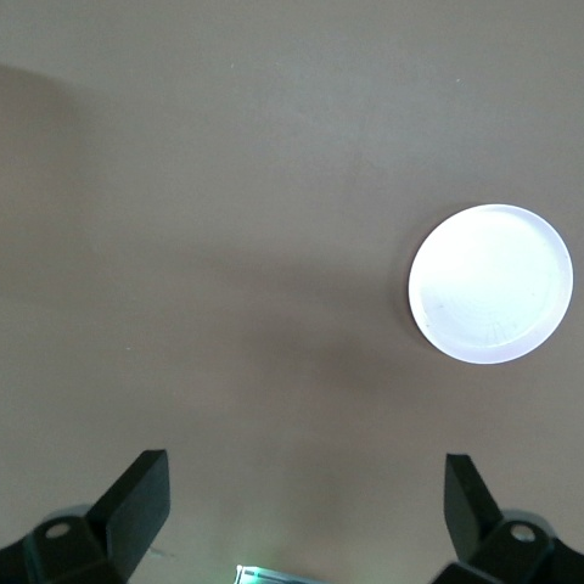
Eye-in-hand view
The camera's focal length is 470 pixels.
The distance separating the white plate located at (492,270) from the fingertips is 43.1 centimeters.
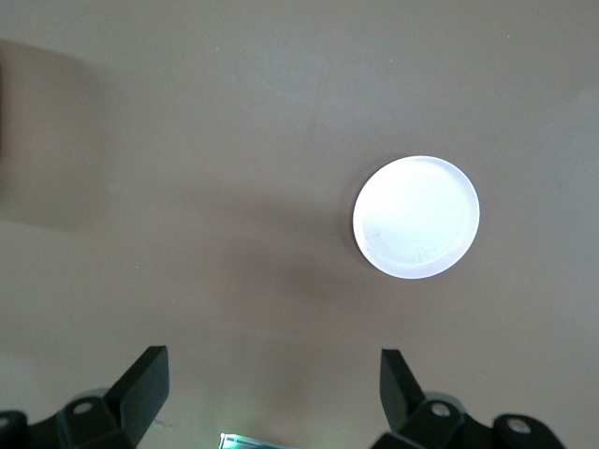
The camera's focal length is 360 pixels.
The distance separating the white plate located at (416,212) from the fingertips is 43.1 centimeters.
